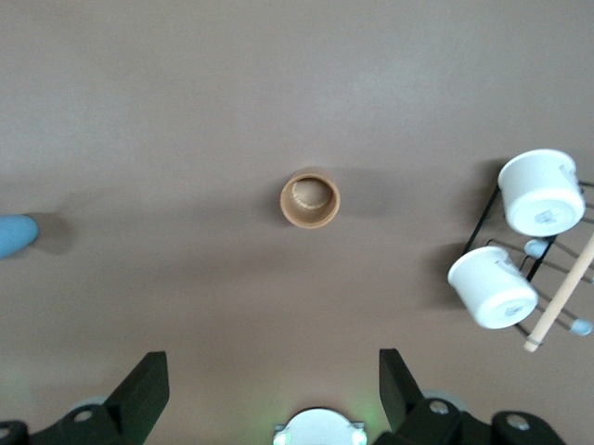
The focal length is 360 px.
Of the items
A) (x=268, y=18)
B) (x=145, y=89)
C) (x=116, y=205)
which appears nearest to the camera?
(x=268, y=18)

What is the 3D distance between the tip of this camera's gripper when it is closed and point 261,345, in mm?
575

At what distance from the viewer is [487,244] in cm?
61.9

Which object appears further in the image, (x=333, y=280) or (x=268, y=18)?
(x=333, y=280)

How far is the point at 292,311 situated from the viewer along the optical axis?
2.245ft

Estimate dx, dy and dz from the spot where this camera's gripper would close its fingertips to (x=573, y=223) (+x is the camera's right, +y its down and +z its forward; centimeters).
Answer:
(37.0, -6.0, 30.3)

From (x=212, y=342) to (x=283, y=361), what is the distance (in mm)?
147

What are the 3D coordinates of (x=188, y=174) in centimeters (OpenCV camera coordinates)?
(-19.4, -8.7, 63.2)

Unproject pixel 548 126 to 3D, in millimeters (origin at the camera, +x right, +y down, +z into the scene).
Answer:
(406, -159, 577)

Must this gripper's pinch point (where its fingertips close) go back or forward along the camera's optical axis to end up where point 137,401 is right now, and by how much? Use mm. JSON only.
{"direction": "back", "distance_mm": 44}

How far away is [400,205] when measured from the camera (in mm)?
623

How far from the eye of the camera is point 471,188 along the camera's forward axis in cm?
60.9

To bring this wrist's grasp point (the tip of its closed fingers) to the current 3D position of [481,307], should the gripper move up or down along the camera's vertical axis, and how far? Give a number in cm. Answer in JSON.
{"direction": "down", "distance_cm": 5.5}

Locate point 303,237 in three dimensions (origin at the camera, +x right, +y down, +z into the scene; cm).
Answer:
(0.9, 2.5, 64.7)

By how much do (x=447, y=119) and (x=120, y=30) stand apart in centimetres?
55.5

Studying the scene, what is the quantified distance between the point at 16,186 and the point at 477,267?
80.4 centimetres

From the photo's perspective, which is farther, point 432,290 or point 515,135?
point 432,290

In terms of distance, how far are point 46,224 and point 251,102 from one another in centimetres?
45.1

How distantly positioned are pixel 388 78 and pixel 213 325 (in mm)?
550

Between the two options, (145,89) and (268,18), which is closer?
(268,18)

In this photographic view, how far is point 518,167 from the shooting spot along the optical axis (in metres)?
0.501

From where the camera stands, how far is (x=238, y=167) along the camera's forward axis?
0.624 metres

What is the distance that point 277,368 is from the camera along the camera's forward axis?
2.354ft

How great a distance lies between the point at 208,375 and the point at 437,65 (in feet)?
2.341

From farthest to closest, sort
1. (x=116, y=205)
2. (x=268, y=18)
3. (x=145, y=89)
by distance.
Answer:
1. (x=116, y=205)
2. (x=145, y=89)
3. (x=268, y=18)

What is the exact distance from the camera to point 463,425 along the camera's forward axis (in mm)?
99

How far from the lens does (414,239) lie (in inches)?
25.05
